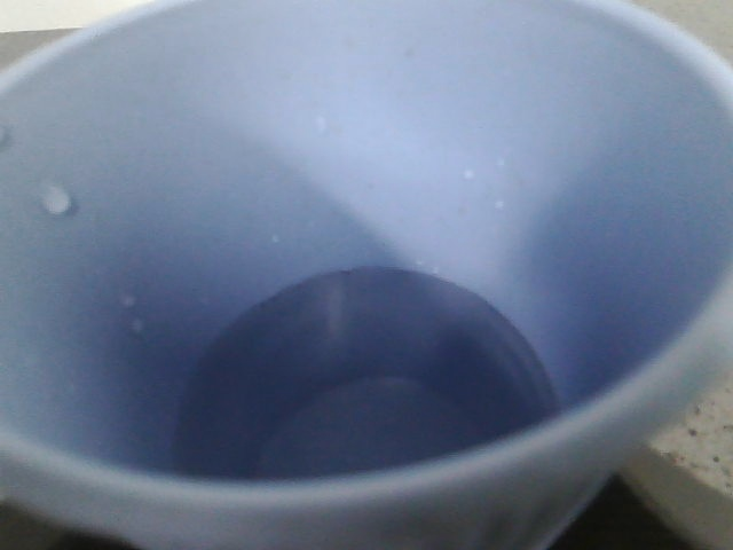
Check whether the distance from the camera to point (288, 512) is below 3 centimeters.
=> no
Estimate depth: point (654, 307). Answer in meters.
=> 0.064 meters
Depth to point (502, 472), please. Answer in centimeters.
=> 6.2 centimeters
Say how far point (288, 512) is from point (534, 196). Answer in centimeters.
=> 5.2 centimeters
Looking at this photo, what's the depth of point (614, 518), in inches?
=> 2.7 inches
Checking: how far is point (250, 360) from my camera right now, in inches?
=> 4.5 inches
